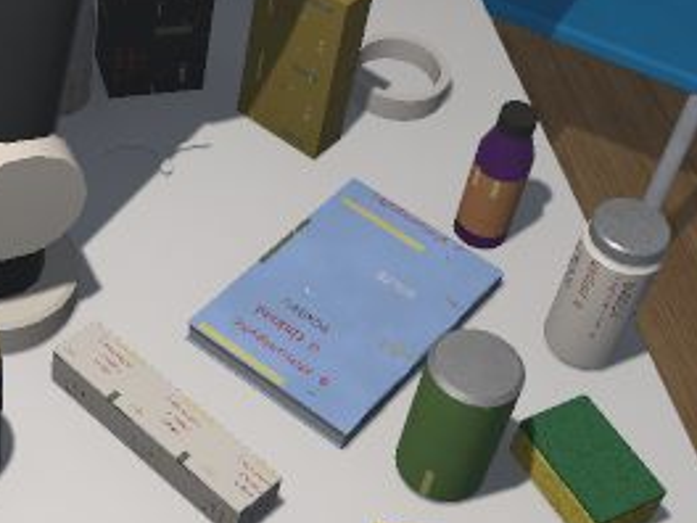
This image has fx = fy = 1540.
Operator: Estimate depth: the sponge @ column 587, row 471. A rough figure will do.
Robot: 110 centimeters.
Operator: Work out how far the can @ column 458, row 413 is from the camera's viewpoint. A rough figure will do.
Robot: 103 centimeters.
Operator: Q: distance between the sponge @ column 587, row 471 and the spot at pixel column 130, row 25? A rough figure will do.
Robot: 52 centimeters.
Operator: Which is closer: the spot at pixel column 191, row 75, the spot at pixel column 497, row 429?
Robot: The spot at pixel column 497, row 429.
